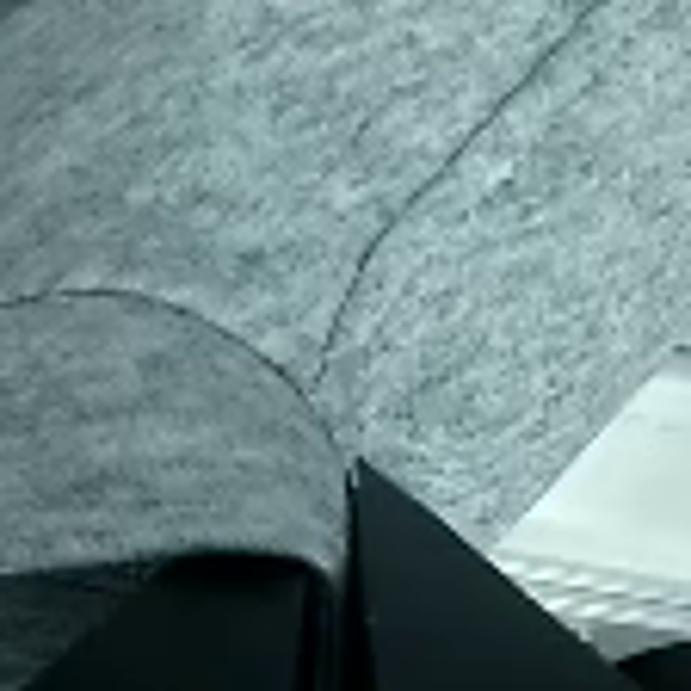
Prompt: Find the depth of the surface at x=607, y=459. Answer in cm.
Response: 42.8

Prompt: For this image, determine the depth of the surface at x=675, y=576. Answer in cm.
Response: 44.6

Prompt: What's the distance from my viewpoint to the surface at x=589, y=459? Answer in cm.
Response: 42.8

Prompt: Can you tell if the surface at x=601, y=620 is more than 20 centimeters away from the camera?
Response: Yes.

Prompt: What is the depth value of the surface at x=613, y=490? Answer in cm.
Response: 43.2

